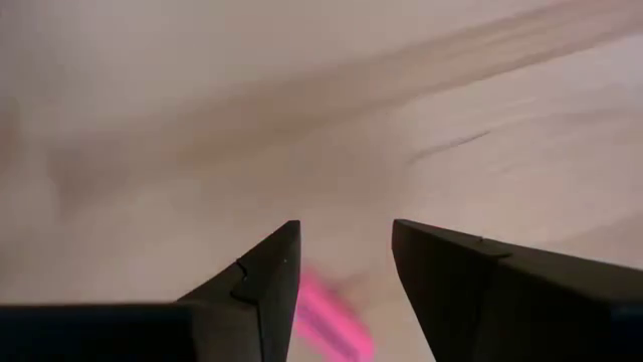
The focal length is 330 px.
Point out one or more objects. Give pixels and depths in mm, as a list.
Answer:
- pink block [330,321]: 163 mm

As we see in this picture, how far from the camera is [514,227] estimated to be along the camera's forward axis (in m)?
0.17

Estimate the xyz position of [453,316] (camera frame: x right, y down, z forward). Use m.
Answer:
(0.029, 0.030, 0.072)

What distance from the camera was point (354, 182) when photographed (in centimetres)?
15.5

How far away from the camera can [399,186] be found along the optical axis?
15.8 cm

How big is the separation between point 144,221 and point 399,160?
0.12 m

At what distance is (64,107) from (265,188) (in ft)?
0.30

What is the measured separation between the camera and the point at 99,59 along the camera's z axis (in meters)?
0.13

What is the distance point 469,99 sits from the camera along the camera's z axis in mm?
154

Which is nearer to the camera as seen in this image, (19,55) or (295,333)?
(19,55)

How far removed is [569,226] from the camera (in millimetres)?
173

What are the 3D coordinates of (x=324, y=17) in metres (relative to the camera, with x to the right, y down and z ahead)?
(0.002, -0.070, 0.140)

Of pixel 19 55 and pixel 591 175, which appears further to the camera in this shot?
pixel 591 175

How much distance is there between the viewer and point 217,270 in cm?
15.6

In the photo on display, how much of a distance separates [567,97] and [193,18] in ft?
0.58

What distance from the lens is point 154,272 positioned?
0.15 meters

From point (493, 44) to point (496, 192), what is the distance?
0.07 metres
